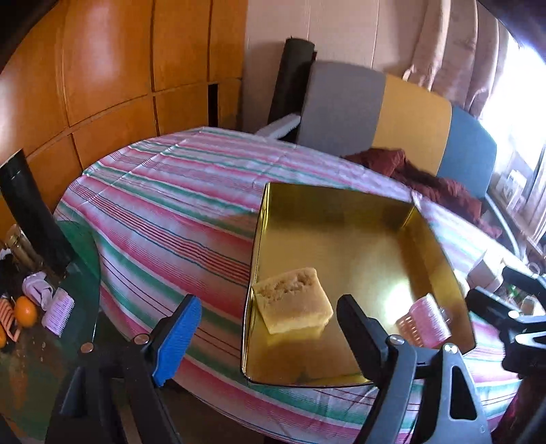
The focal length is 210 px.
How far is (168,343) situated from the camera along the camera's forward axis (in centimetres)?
7.0

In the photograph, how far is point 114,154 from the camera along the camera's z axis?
0.515 m

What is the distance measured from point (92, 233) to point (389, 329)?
1.595 ft

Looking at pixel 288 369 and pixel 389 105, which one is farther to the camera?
pixel 389 105

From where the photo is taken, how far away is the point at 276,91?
95.9 centimetres

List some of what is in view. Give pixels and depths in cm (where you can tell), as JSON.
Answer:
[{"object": "yellow sponge", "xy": [293, 301], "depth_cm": 19.6}, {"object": "gold metal tray", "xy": [341, 208], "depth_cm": 34.3}, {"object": "glass side table", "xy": [44, 342]}, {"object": "pink hair roller", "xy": [427, 321], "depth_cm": 17.6}]

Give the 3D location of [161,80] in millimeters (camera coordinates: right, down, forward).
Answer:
(-446, -661, 600)

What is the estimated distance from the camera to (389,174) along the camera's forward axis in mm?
555

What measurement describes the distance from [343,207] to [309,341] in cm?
22.9

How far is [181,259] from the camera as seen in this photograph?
0.268 m

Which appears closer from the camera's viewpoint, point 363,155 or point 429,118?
point 363,155

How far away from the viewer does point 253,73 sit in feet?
3.516

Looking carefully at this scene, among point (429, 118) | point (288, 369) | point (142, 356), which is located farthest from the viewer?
point (429, 118)

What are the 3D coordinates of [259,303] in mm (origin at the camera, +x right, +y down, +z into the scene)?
(-9, 63, 198)

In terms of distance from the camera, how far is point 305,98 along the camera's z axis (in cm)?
87.5

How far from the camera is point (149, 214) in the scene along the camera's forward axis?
327 millimetres

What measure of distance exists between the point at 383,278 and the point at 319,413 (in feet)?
0.650

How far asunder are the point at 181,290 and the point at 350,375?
0.215m
